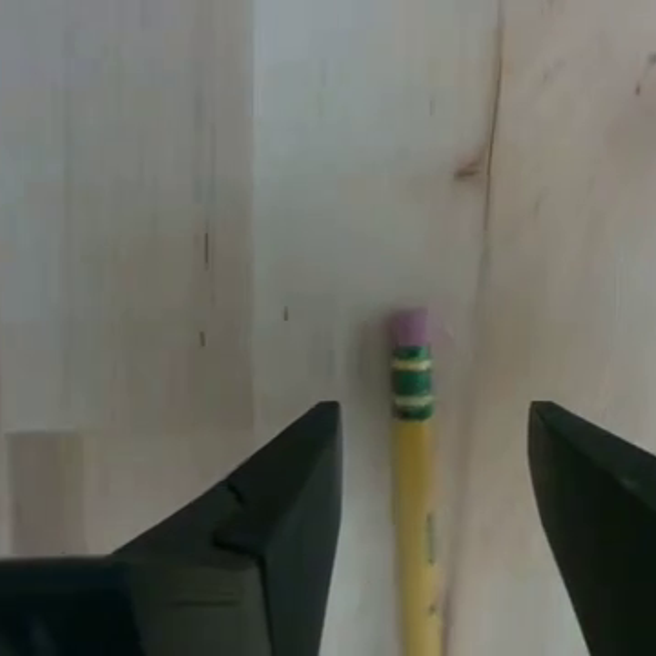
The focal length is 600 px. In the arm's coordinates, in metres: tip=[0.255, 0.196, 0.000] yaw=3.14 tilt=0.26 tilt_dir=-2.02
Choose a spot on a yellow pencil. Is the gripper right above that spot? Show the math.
Yellow pencil: pixel (414, 511)
Going straight down, the gripper lands at: (438, 412)
Gap right in the image ≈ -0.005 m
Gap up in the image ≈ -0.020 m
Image right, in the arm's axes = (cos(yaw), sin(yaw)) = (cos(3.14), sin(3.14)) = (-1.000, 0.002)
Image up, in the arm's axes = (-sin(yaw), cos(yaw)) = (-0.002, -1.000)
Move = gap right × image right + gap up × image up = -0.005 × (-1.000, 0.002) + (-0.020) × (-0.002, -1.000) = (0.005, 0.020) m
Target = tip + move = (0.255, 0.196) + (0.005, 0.020) = (0.260, 0.216) m
Distance to move = √(0.005² + 0.020²) = 0.021 m
Lined up (within 0.02 m)? 0.021 ≥ 0.02, so no
